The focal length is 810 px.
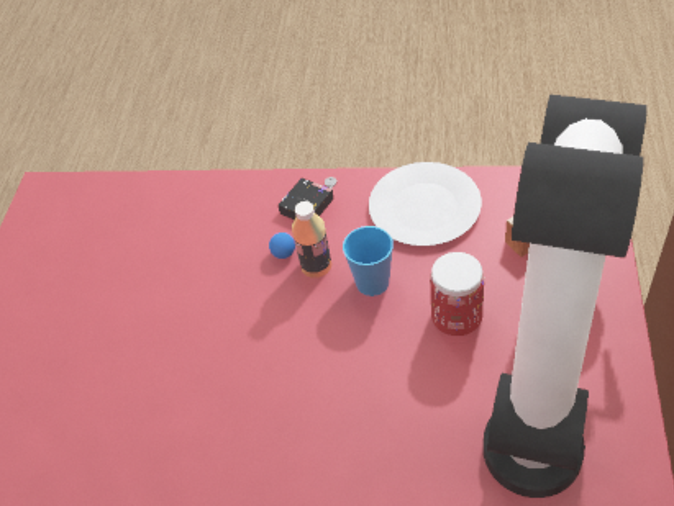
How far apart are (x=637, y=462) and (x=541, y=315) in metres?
0.375

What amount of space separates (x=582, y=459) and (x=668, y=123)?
1.852 m

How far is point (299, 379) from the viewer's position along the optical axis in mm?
1300

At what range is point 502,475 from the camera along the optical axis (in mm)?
1127

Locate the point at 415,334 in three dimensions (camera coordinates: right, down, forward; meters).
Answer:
(0.129, 0.135, 1.327)

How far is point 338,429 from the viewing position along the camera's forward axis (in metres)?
1.236

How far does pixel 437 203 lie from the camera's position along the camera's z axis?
1.496 metres

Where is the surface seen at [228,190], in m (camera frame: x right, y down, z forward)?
(-0.211, -0.122, 1.584)

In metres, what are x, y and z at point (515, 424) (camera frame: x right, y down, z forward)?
(0.234, 0.226, 1.056)

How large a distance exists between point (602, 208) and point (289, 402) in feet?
2.121

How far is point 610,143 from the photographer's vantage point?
0.923 metres

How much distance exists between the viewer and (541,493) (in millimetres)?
1118

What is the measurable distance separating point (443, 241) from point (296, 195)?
0.294 meters

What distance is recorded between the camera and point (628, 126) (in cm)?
96.3

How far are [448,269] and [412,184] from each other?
32.6 cm

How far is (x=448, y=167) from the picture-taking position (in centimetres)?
153.6

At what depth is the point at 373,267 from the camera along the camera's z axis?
130.7 centimetres
